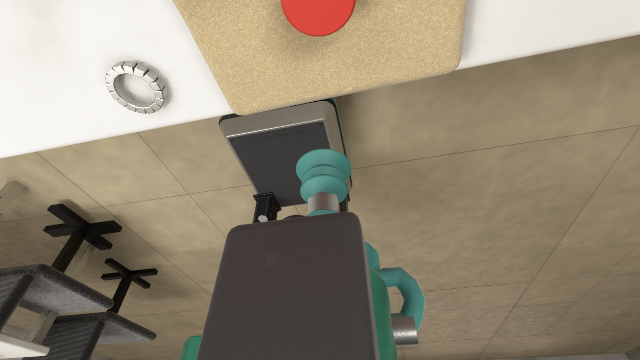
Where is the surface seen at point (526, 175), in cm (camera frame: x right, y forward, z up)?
(117.3, 170.8, 2.6)

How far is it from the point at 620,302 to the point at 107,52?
457.6 centimetres

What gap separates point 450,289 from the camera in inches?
112.75

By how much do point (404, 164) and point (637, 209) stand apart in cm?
164.3

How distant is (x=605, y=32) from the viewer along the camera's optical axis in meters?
0.38

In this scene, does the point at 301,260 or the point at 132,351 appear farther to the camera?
the point at 132,351

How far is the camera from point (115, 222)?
1.94 meters

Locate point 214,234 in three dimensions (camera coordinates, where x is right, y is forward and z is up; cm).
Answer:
(-75.6, 215.3, -39.0)

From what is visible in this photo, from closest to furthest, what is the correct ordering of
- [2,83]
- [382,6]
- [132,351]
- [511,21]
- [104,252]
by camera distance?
[382,6]
[511,21]
[2,83]
[104,252]
[132,351]

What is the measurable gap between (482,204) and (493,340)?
3.30 meters

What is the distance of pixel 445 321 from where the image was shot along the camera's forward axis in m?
3.54

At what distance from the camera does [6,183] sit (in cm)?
175.0

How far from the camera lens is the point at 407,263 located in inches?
97.60

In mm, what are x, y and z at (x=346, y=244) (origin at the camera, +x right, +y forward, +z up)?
(5, 61, -13)

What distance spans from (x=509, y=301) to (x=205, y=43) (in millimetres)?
3712

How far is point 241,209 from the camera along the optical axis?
1.94 m

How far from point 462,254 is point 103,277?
291.1 centimetres

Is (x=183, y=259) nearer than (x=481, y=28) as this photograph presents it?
No

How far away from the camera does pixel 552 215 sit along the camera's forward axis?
1.99 m

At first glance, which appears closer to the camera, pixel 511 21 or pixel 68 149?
pixel 511 21

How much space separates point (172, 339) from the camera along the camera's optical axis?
4055 millimetres

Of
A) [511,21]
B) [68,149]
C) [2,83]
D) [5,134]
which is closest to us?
[511,21]

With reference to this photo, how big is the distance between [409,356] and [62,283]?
15.704 feet
